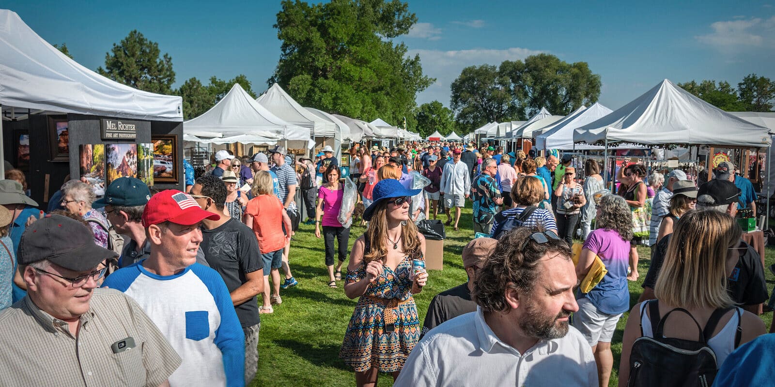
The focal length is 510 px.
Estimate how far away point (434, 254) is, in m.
4.70
